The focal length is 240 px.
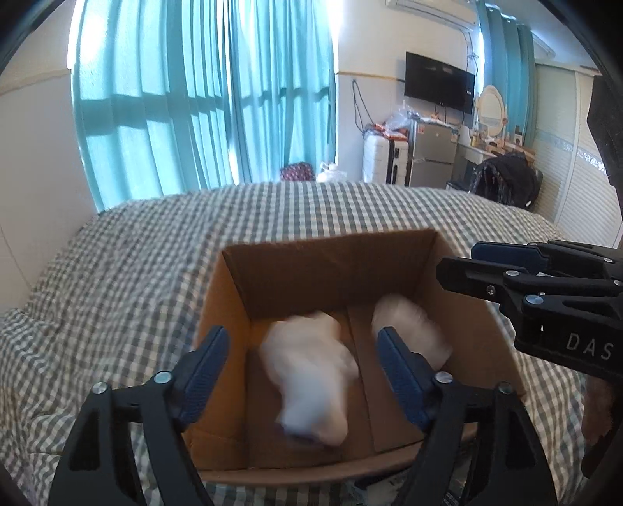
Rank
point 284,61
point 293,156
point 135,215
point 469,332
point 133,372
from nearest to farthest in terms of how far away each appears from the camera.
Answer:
point 469,332 < point 133,372 < point 135,215 < point 284,61 < point 293,156

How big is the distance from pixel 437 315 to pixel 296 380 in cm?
15.5

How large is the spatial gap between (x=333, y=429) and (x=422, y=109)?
2255 millimetres

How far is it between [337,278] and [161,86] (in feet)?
4.058

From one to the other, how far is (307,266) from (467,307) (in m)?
0.153

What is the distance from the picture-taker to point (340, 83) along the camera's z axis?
1.522 m

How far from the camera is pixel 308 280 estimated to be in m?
0.237

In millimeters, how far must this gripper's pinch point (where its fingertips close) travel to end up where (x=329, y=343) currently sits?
67

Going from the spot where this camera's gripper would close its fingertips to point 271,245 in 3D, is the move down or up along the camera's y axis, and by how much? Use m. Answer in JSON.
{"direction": "up", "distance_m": 0.054}

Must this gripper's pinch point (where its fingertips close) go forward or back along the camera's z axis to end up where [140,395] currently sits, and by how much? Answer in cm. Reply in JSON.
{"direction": "back", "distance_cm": 7.2}

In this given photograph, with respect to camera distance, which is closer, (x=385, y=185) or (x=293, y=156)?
(x=385, y=185)

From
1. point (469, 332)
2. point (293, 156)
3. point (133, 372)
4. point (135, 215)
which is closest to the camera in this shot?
point (469, 332)

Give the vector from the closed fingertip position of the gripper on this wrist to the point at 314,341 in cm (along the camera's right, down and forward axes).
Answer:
(1.0, 2.5, 5.5)

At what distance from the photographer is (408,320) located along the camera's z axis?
20.1 centimetres

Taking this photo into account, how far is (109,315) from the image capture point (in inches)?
10.31

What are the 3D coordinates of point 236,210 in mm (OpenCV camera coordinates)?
(-124, -106, 434)

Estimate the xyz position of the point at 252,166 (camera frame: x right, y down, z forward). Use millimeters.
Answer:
(-456, -927, 2044)

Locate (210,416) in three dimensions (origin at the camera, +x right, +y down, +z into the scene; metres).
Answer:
(-0.060, 0.097, 0.125)

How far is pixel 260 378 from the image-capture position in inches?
8.71

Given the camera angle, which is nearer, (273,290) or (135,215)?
(273,290)

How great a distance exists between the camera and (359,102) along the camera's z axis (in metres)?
1.604

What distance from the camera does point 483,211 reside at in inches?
15.59

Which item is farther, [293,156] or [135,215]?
[293,156]

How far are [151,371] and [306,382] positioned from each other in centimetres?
17.3

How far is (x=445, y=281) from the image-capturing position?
11.6cm

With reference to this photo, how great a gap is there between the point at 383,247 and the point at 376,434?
0.585ft

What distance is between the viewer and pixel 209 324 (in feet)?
0.527
